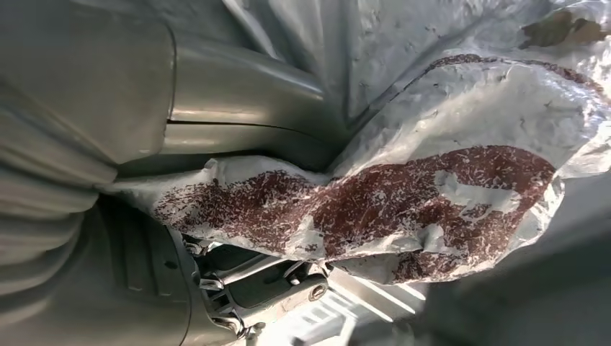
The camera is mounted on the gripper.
Estimate how far the spot at 596,256 lies from the spot at 563,278 in the physical scene.
=> 0.33 m.
What's the depth of the spot at 563,278 in this frame?
=> 2.77 m.
If I'm looking through this camera, how far away is the spot at 596,256?
=> 2.57 m.
